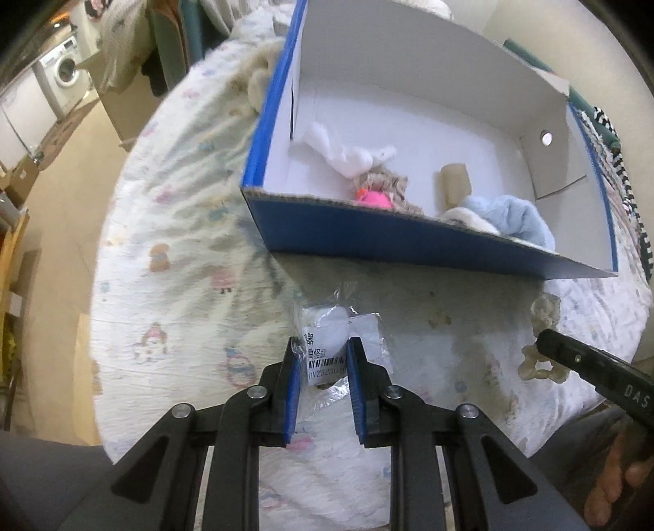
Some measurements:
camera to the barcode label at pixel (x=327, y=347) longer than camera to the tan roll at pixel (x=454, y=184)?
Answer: No.
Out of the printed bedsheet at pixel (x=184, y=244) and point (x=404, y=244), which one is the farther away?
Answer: The printed bedsheet at pixel (x=184, y=244).
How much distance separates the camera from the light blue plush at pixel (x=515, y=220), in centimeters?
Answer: 16.5 centimetres.
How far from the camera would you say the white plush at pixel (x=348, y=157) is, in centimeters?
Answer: 18.9 centimetres.
